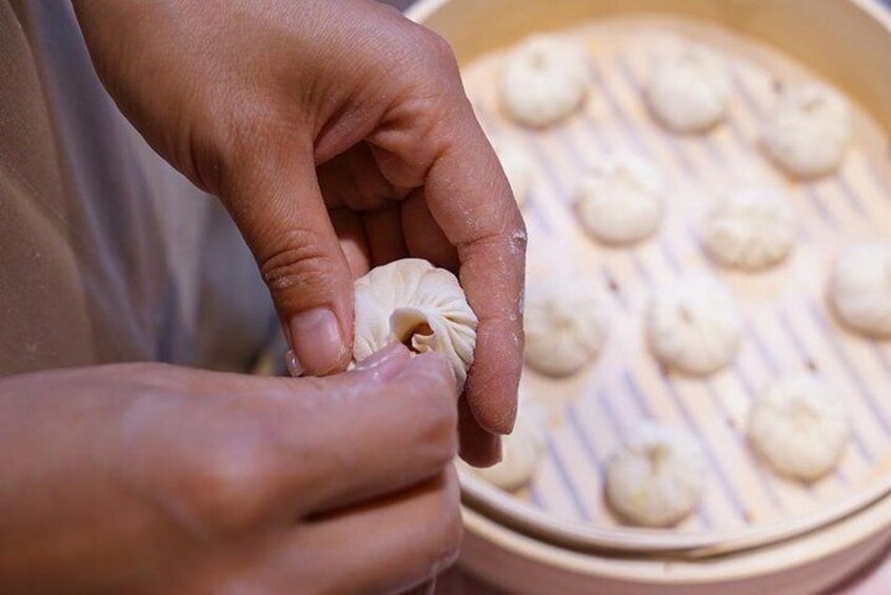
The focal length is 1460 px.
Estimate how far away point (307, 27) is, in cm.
38.6
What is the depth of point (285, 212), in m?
0.374
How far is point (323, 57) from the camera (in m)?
0.384
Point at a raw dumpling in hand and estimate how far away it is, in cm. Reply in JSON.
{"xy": [415, 313], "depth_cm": 36.8}
